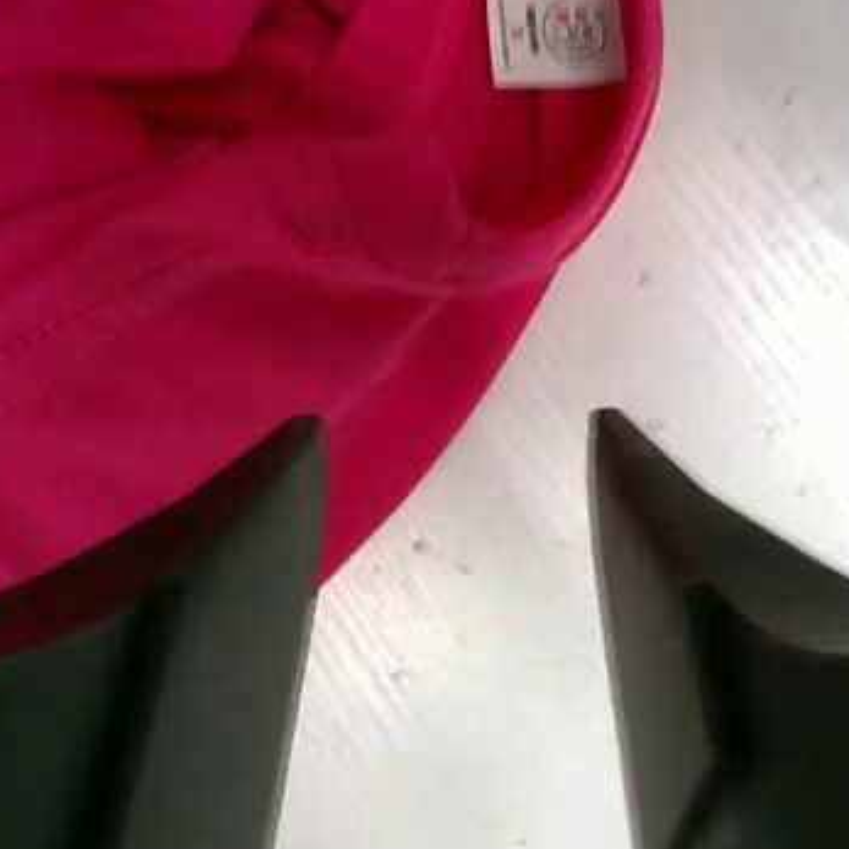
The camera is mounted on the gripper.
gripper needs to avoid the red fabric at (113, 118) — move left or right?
right

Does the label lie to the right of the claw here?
yes

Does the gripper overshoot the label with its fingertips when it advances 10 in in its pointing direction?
yes

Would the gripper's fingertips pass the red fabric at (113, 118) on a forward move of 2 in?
no

